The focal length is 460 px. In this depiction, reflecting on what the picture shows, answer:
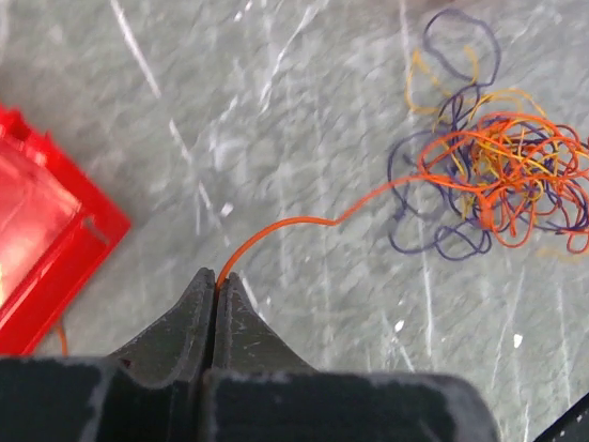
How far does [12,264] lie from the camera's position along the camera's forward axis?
0.222m

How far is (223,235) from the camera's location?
0.897 feet

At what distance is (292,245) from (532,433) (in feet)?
0.792

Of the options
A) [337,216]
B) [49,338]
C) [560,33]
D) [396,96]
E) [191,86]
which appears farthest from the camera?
[560,33]

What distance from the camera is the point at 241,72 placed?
28.5 cm

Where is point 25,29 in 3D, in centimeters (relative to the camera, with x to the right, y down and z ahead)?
(-14.6, -10.4, 23.4)

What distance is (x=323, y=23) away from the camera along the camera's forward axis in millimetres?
312

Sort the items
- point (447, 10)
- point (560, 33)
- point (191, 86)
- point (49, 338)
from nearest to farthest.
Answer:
point (49, 338)
point (191, 86)
point (447, 10)
point (560, 33)

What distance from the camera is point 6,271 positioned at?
0.725 ft

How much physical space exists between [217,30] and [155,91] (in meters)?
0.057

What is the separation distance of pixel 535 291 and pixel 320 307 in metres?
0.185

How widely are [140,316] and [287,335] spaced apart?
9.1 centimetres

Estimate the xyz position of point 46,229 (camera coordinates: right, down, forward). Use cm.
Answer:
(-13.1, 0.4, 23.0)

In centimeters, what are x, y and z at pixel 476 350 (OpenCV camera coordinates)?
(12.9, 9.3, 34.7)

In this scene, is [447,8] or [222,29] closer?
[222,29]

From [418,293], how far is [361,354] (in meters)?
0.060

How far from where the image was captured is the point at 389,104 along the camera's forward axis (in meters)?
0.331

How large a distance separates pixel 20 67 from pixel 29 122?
0.030 meters

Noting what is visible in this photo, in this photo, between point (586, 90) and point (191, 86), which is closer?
point (191, 86)

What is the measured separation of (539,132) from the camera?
381mm

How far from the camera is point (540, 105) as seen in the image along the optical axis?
1.283ft

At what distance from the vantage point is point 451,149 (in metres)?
0.347

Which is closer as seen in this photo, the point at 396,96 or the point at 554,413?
the point at 396,96
